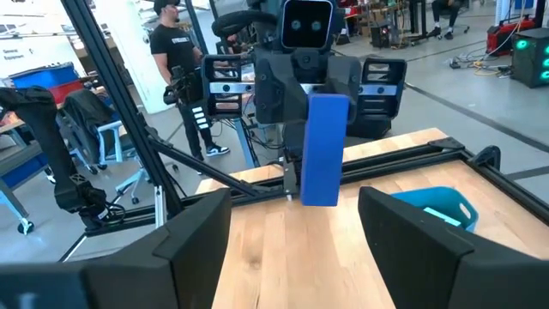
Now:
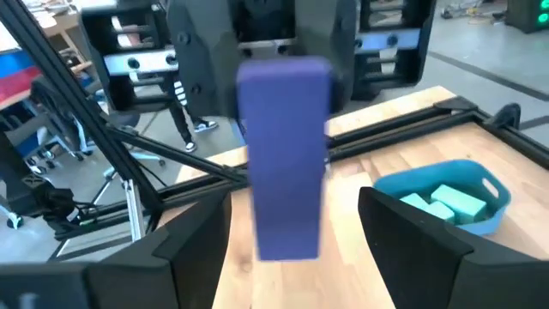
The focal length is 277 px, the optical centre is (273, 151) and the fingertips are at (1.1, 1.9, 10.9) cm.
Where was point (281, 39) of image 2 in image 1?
[315, 83]
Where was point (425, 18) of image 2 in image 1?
[399, 79]
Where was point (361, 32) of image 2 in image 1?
[362, 83]
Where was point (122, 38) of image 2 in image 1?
[217, 72]
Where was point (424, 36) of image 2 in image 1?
[399, 89]
